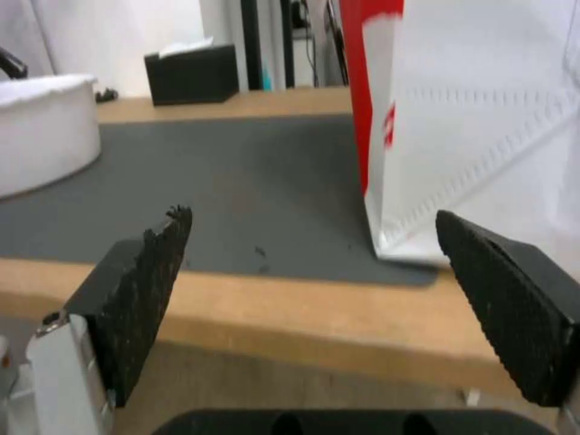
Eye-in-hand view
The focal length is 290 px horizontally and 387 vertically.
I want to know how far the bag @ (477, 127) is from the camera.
Somewhere near 0.195 m.
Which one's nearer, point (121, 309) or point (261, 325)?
Point (121, 309) is nearer the lens.
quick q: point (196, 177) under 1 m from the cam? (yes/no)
yes
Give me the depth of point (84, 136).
That's 0.450 m.
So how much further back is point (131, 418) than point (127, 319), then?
Close to 0.993 m.
